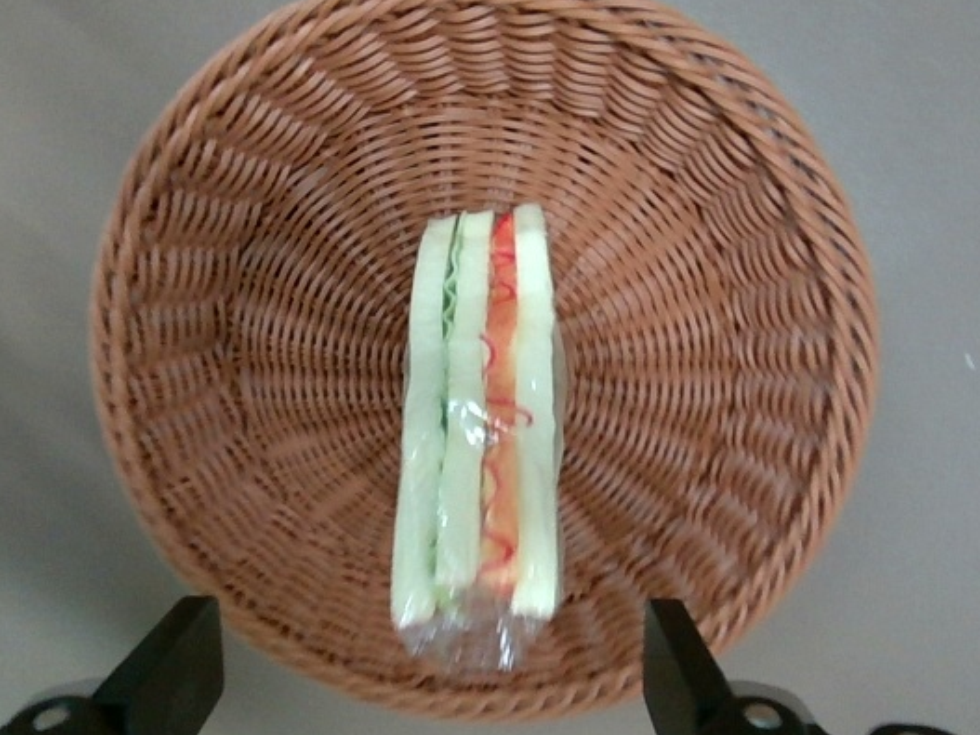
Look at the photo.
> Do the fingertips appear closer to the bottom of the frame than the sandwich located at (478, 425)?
yes
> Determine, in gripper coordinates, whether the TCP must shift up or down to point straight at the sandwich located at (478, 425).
up
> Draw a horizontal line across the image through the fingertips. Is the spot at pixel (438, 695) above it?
no
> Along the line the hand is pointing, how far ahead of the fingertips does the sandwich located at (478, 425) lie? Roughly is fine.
about 0.07 metres
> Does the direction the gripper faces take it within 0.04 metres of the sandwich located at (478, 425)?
yes
